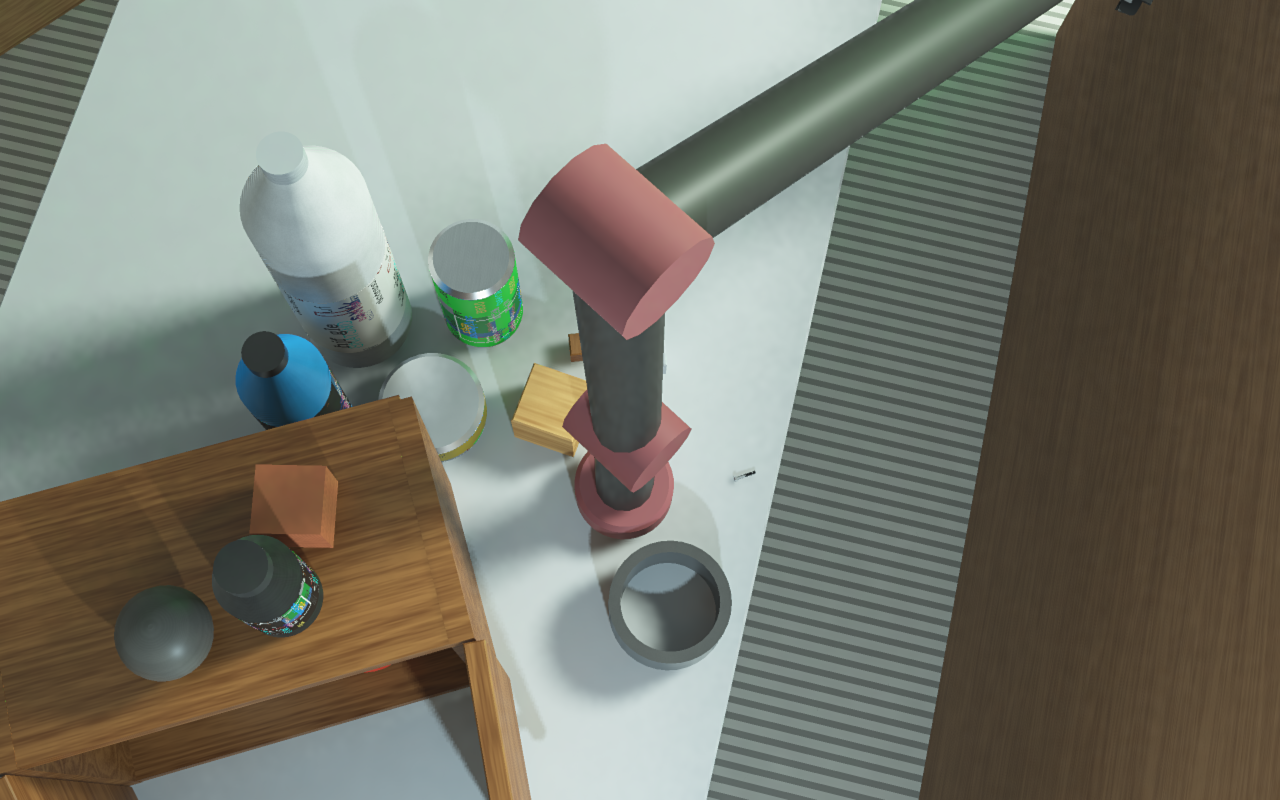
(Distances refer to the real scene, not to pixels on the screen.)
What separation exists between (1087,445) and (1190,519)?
333 millimetres

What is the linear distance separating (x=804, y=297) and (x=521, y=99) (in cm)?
30.4

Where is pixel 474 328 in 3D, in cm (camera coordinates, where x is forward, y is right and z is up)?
(117.5, -13.2, 5.7)

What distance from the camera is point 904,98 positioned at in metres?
0.766

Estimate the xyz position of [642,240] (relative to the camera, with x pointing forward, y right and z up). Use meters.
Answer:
(0.630, 0.001, 0.068)

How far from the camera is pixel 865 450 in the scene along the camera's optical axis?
1903 millimetres

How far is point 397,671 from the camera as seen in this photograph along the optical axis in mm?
1133

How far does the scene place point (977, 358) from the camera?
1.941m

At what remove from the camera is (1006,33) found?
0.828 metres

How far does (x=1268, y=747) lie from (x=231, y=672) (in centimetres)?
61.3

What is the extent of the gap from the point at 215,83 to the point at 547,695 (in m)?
0.605

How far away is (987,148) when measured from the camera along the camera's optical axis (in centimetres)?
202.8

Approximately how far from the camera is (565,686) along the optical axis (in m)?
1.148

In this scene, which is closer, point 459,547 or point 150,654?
point 150,654

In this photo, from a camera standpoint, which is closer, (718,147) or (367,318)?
(718,147)

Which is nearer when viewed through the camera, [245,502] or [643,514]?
[245,502]

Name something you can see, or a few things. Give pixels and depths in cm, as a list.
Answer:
- cube [547,409]: 115.8 cm

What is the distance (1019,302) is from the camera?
1885mm
